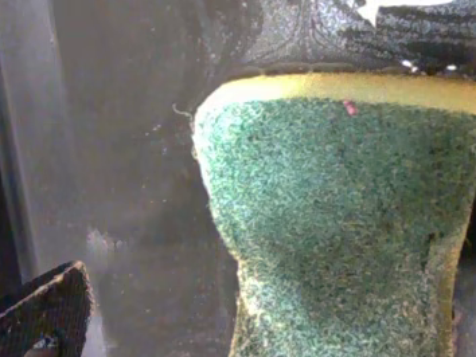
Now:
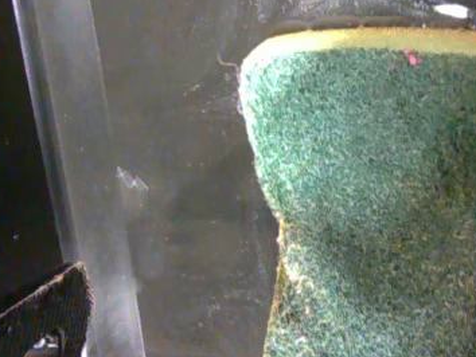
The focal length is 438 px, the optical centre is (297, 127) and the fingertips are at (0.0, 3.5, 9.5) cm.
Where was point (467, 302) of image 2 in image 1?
[412, 330]
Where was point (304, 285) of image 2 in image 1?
[262, 318]
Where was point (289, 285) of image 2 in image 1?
[248, 318]
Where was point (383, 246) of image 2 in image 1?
[330, 281]
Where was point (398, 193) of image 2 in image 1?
[342, 232]
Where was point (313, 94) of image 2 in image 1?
[261, 141]
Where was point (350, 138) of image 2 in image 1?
[296, 182]
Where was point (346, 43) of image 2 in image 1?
[292, 93]
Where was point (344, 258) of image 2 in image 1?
[297, 292]
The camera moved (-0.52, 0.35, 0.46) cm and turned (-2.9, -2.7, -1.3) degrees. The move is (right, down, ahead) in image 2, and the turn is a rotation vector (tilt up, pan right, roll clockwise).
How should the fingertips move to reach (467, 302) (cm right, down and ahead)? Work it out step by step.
In image 1: (412, 330)
Lens distortion: small
Corrected for the turn = (412, 330) rotated by (2.9, 2.7, 1.3) degrees = (427, 309)
Disparity in x = 427 - 467 = -40 px
Pixels from centre = 427 - 297 = 130 px
Depth = (focal length · move right - pixels from centre · move ahead) / disparity = (438 · (-0.52) - 130 · 0.46) / (-40) = (-227.76 - 59.8) / (-40) = -287.56 / (-40) = 7.2 cm
Right of the camera = (x - centre x) · depth / focal length = (467 - 297) · 7.2 / 438 = 2.8 cm
Down from the camera = (y - centre y) · depth / focal length = (302 - 127) · 7.2 / 438 = 2.9 cm
From the fingertips = (right, down, depth) - fingertips = (2.8, 2.9, 7.2) - (0.0, 3.5, 9.5) = (2.8, -0.6, -2.3) cm
Would the fingertips close on that exact spot? maybe
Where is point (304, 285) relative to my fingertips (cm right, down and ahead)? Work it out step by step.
In image 1: (262, 318)
Lens distortion: small
Corrected for the turn = (262, 318) rotated by (2.9, 2.7, 1.3) degrees = (279, 291)
Disparity in x = 279 - 304 = -25 px
Pixels from centre = 279 - 297 = -18 px
Depth = (focal length · move right - pixels from centre · move ahead) / disparity = (438 · (-0.52) - (-18) · 0.46) / (-25) = (-227.76 - (-8.28)) / (-25) = -219.48 / (-25) = 8.8 cm
Right of the camera = (x - centre x) · depth / focal length = (304 - 297) · 8.8 / 438 = 0.1 cm
Down from the camera = (y - centre y) · depth / focal length = (285 - 127) · 8.8 / 438 = 3.2 cm
From the fingertips = (right, down, depth) - fingertips = (0.1, 3.2, 8.8) - (0.0, 3.5, 9.5) = (0.1, -0.3, -0.7) cm
Would the fingertips close on that exact spot? yes
